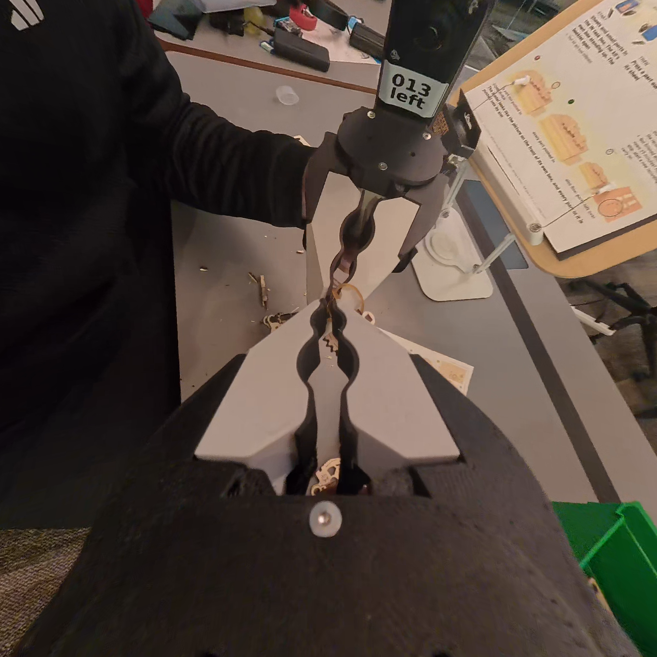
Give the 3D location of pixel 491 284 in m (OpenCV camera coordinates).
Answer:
(0.320, -0.087, 0.541)

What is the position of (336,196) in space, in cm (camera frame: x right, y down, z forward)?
(0.5, -8.1, 17.0)

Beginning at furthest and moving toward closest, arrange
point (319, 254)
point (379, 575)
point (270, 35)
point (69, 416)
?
point (270, 35) > point (69, 416) > point (319, 254) > point (379, 575)

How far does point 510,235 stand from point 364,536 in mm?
464

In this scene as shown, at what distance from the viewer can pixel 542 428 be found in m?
0.447

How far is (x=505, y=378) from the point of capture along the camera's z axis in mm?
465

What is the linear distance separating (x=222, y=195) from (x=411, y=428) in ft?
1.104

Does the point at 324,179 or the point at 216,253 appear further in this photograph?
the point at 216,253

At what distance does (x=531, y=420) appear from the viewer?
1.467 ft

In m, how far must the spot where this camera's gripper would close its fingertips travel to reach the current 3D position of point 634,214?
0.404

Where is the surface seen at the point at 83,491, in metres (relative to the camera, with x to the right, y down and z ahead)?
(-0.252, 0.168, 0.284)

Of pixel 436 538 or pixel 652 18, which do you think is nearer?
pixel 436 538

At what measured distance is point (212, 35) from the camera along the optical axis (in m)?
0.586

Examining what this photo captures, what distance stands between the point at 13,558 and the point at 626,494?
4.357 feet

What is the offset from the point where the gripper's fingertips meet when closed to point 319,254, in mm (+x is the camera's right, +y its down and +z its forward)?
(-6, -28, 7)

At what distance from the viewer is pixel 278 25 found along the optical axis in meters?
0.633

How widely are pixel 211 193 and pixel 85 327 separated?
19.2 centimetres

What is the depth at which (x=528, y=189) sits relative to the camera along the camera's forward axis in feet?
1.185

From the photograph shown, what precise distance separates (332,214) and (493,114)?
1.319 ft

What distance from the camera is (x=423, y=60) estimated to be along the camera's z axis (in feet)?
0.479

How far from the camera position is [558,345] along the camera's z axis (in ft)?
1.755

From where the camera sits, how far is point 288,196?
290 millimetres

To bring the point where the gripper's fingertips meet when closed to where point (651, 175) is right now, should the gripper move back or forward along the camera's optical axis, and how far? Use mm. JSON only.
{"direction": "forward", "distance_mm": 161}

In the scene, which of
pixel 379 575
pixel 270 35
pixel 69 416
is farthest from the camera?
pixel 270 35

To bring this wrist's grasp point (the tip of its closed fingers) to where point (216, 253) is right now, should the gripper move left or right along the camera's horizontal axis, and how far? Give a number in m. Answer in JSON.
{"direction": "left", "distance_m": 0.163}

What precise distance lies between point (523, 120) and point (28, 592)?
1.403 meters

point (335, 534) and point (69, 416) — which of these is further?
point (69, 416)
